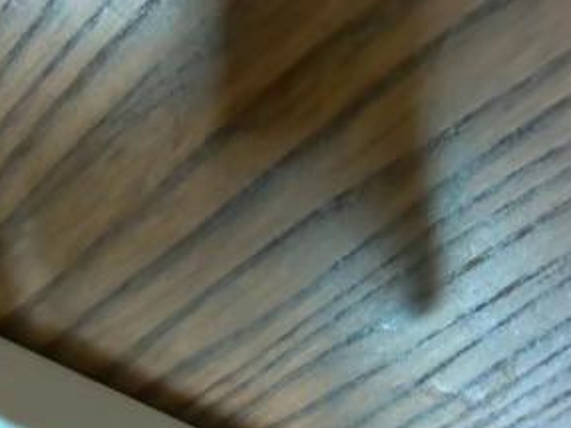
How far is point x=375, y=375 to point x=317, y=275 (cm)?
The distance is about 2.5 centimeters.
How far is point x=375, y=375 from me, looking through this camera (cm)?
Point x=375, y=375 sits about 12.3 centimeters away.
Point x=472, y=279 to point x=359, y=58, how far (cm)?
Estimated: 4.4 centimeters.
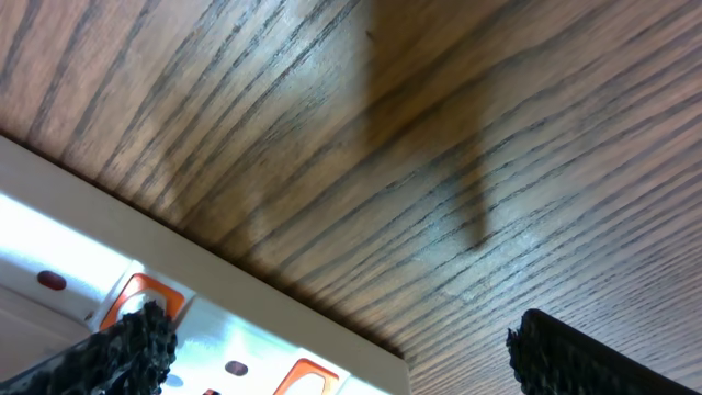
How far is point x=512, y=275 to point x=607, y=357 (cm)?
The distance is about 5.0 centimeters.
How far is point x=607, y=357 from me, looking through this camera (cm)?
Point x=607, y=357 sits about 6.6 centimeters away.
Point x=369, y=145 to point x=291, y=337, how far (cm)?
Estimated: 6.3 centimeters.
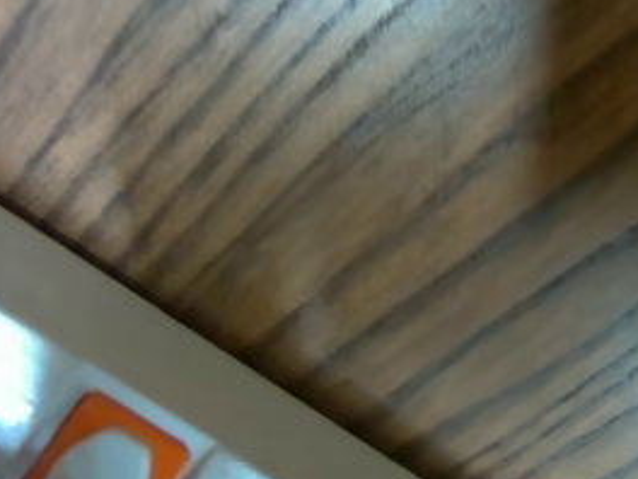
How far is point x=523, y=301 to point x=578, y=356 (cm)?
The distance is about 1.2 centimeters.
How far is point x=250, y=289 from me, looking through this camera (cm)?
Point x=250, y=289 sits about 11.6 centimeters away.
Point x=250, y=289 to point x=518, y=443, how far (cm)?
Estimated: 4.7 centimeters.
